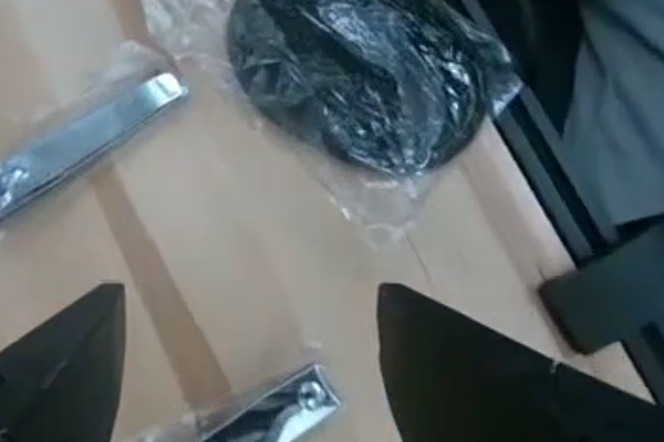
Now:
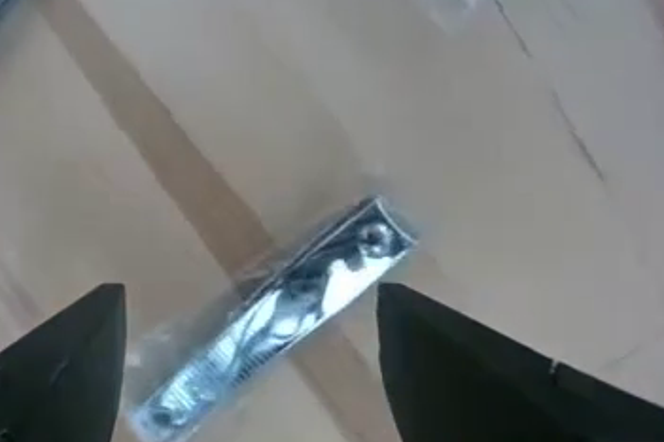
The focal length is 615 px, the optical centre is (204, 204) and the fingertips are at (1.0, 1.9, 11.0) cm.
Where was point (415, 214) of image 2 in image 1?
[342, 383]
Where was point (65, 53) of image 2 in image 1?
[104, 220]
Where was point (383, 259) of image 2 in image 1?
[315, 412]
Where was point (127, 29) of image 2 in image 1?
[153, 212]
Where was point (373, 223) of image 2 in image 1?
[311, 383]
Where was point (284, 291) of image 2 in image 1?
[236, 426]
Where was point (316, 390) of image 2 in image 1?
out of view
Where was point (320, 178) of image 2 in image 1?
[274, 346]
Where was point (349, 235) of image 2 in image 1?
[291, 389]
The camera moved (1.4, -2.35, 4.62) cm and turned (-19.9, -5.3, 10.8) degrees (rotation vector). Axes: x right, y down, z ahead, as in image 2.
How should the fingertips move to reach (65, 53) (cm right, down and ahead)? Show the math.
Same point in image 1: (104, 220)
Lens distortion: small
Without the rotation = (104, 220) rotated by (19.9, 5.3, -10.8) degrees = (143, 16)
Disparity in x = 143 - 65 = 78 px
Pixels from centre = 143 - 204 = -61 px
Depth = (focal length * move right - pixels from centre * move ahead) / disparity = (615 * 1.4 - (-61) * 4.62) / 78 = (861 - (-281.82)) / 78 = 1142.82 / 78 = 14.7 cm
Right of the camera = (x - centre x) * depth / focal length = (65 - 204) * 14.7 / 615 = -3.3 cm
Down from the camera = (y - centre y) * depth / focal length = (53 - 204) * 14.7 / 615 = -3.6 cm
Offset = (right, down, depth) - fingertips = (-3.3, -3.6, 14.7) - (1.0, 1.9, 11.0) = (-4.3, -5.5, 3.7) cm
Is that point where the fingertips would close? no
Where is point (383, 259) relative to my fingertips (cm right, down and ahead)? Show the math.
Same point in image 1: (315, 412)
Lens distortion: small
Without the rotation = (315, 412) rotated by (19.9, 5.3, -10.8) degrees = (385, 165)
Disparity in y = 165 - 259 = -94 px
Pixels from centre = 165 - 204 = -39 px
Depth = (focal length * move down - pixels from centre * move ahead) / disparity = (615 * (-2.35) - (-39) * 4.62) / (-94) = (-1445.25 - (-180.18)) / (-94) = -1265.07 / (-94) = 13.5 cm
Right of the camera = (x - centre x) * depth / focal length = (383 - 204) * 13.5 / 615 = 3.9 cm
Down from the camera = (y - centre y) * depth / focal length = (259 - 204) * 13.5 / 615 = 1.2 cm
Offset = (right, down, depth) - fingertips = (3.9, 1.2, 13.5) - (1.0, 1.9, 11.0) = (2.9, -0.7, 2.5) cm
Is that point where the fingertips would close? no
